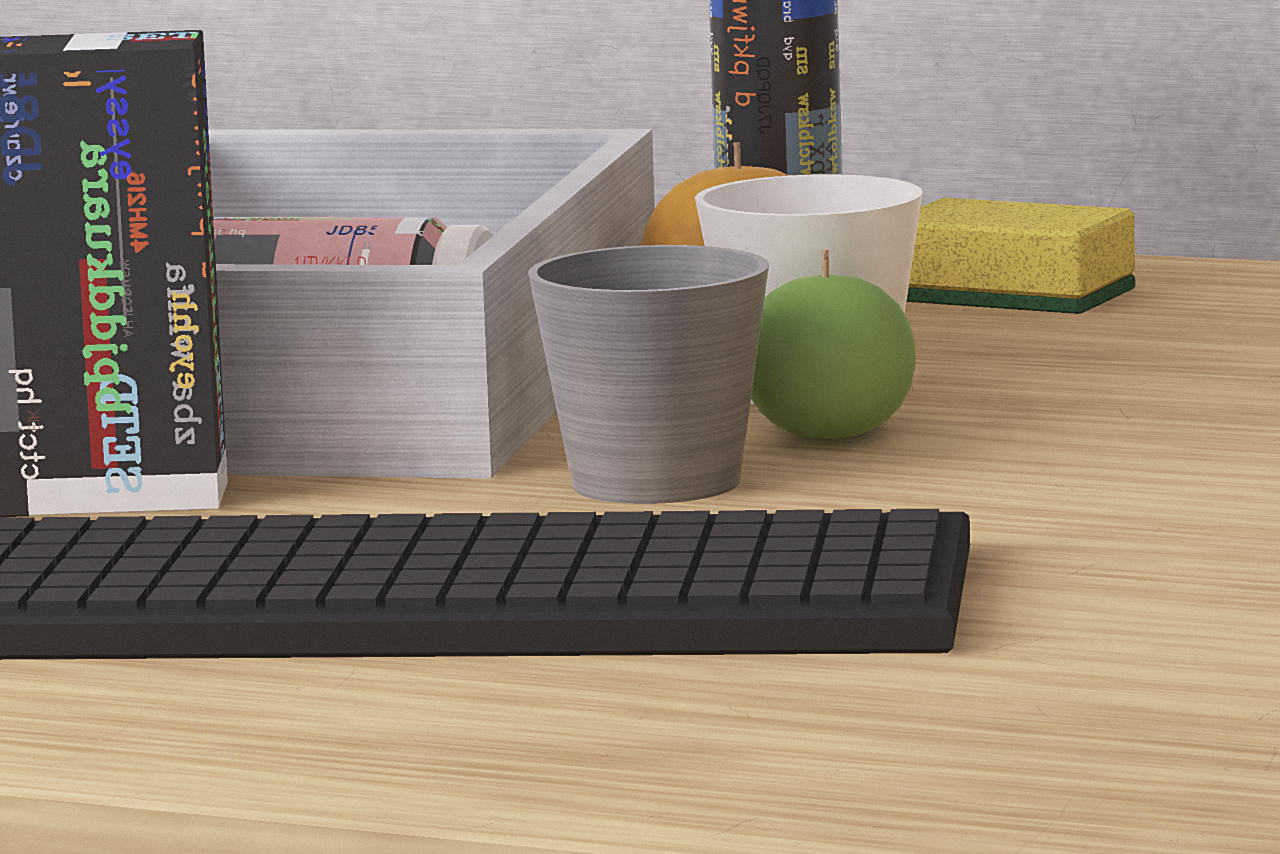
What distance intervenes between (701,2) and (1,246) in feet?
2.657

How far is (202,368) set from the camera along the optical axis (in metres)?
1.808

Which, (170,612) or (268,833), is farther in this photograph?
(170,612)

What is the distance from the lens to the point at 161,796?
1481 mm

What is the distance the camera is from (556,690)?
157.6 centimetres

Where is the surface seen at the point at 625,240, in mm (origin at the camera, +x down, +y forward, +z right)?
(-74, 2073, -6)

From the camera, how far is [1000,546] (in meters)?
1.730

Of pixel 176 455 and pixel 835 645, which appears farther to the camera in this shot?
pixel 176 455

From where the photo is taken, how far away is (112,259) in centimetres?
179.9

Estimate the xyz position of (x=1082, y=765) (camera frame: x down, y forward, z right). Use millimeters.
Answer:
(96, 1479, 126)

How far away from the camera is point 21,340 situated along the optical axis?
1.806 m

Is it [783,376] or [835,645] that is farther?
[783,376]

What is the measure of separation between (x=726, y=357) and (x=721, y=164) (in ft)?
1.180

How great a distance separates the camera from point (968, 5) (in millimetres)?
2498

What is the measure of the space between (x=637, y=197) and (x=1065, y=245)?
174 millimetres

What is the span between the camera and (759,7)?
2118 mm

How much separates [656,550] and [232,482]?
9.56 inches
